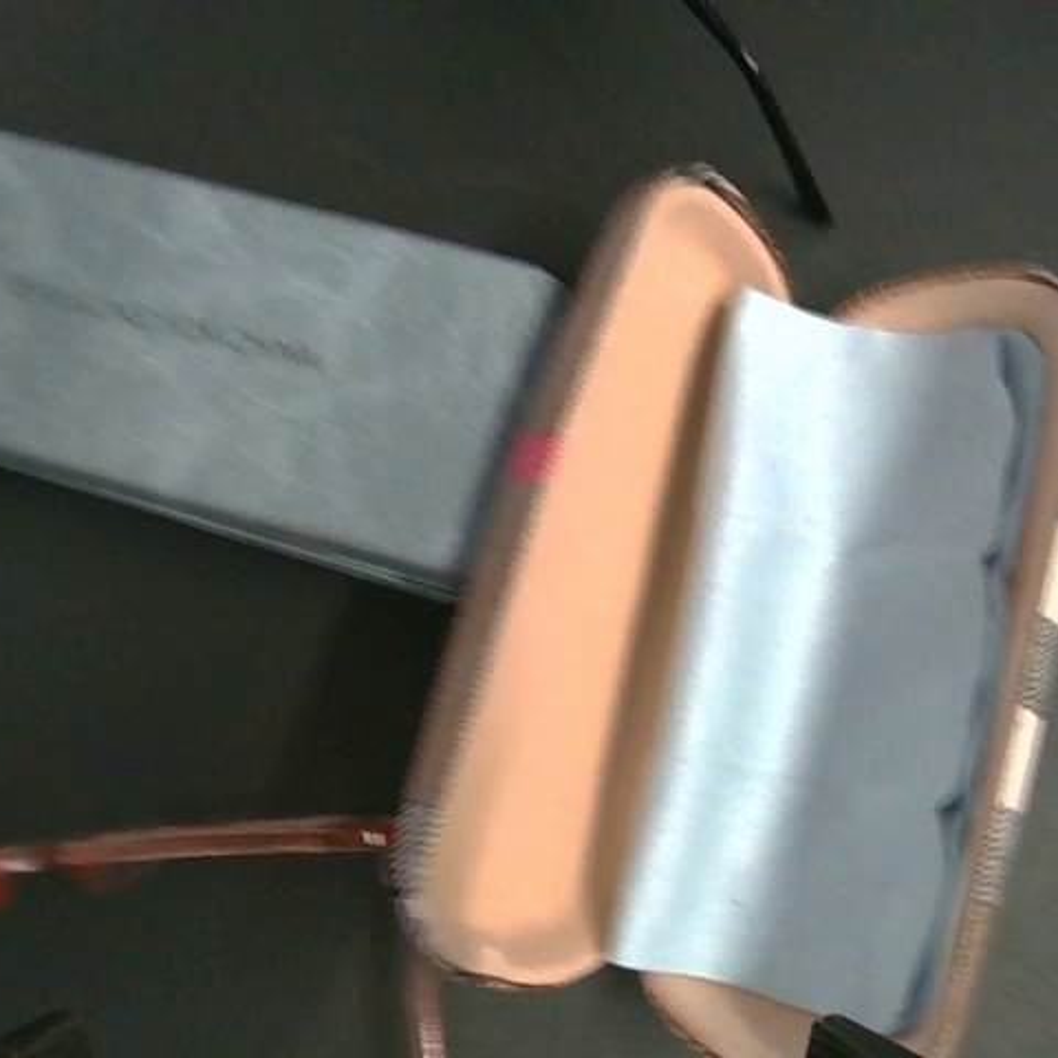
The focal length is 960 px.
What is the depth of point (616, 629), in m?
0.20
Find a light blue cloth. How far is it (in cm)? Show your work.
Pixel: (871, 428)
Endpoints: (769, 996), (893, 335)
Apparent size = √((893 − 769)² + (996 − 335)²) = 673 px
True size ≈ 13.7 cm
Depth = focal length × true size ÷ apparent size = 960 × 13.7 ÷ 673 = 19.5 cm
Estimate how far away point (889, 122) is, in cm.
23.4
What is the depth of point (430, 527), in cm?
18.2
